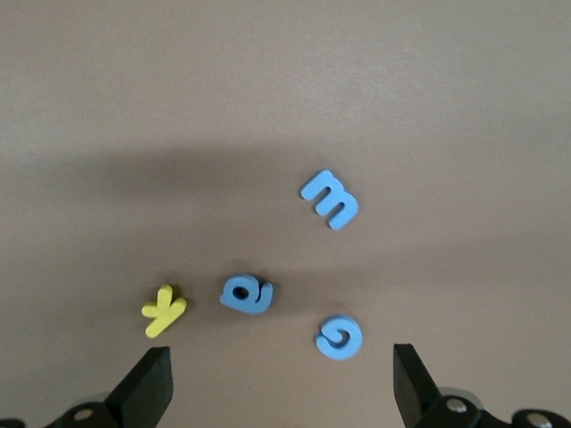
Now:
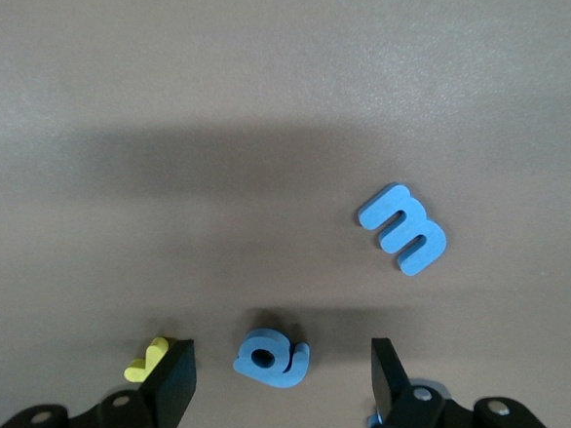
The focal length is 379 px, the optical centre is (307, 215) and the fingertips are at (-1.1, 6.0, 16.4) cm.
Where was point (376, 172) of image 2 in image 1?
[311, 162]
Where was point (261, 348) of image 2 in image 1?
[239, 286]
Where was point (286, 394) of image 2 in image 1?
[258, 319]
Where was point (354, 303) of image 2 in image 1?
[301, 252]
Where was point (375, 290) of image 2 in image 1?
[315, 241]
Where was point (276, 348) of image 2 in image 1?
[250, 285]
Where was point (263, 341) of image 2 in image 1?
[240, 281]
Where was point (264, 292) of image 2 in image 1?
[239, 247]
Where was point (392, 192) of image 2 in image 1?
[321, 175]
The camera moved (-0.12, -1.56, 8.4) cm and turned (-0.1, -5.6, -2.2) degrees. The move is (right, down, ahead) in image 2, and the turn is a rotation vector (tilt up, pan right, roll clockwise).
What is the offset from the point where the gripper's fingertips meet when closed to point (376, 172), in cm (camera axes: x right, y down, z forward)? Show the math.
Match in image 1: (311, 162)
Lens distortion: small
With the camera's turn undone = (311, 162) rotated by (0.1, 5.6, 2.2) degrees = (350, 162)
Disparity in x = 350 − 376 = -26 px
Pixels from centre = 350 − 307 = 43 px
Depth = (focal length × move right − pixels from centre × move ahead) ÷ disparity = (379 × (-0.12) − 43 × 8.4) ÷ (-26) = (-45.48 − 361.2) ÷ (-26) = -406.68 ÷ (-26) = 15.6 cm
Right of the camera = (x − centre x) × depth ÷ focal length = (376 − 307) × 15.6 ÷ 379 = 2.8 cm
Down from the camera = (y − centre y) × depth ÷ focal length = (172 − 215) × 15.6 ÷ 379 = -1.8 cm
From the fingertips = (right, down, depth) − fingertips = (2.8, -1.8, 15.6) − (-1.1, 6.0, 16.4) = (3.9, -7.8, -0.8) cm
Would the fingertips close on that exact spot? no
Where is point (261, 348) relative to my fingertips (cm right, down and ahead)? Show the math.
Match in image 1: (239, 286)
Lens distortion: small
With the camera's turn undone = (239, 286) rotated by (0.1, 5.6, 2.2) degrees = (274, 282)
Disparity in y = 282 − 348 = -66 px
Pixels from centre = 282 − 215 = 67 px
Depth = (focal length × move down − pixels from centre × move ahead) ÷ disparity = (379 × (-1.56) − 67 × 8.4) ÷ (-66) = (-591.24 − 562.8) ÷ (-66) = -1154.04 ÷ (-66) = 17.5 cm
Right of the camera = (x − centre x) × depth ÷ focal length = (261 − 307) × 17.5 ÷ 379 = -2.1 cm
Down from the camera = (y − centre y) × depth ÷ focal length = (348 − 215) × 17.5 ÷ 379 = 6.1 cm
From the fingertips = (right, down, depth) − fingertips = (-2.1, 6.1, 17.5) − (-1.1, 6.0, 16.4) = (-1.0, 0.1, 1.1) cm
Would the fingertips close on that exact spot? maybe
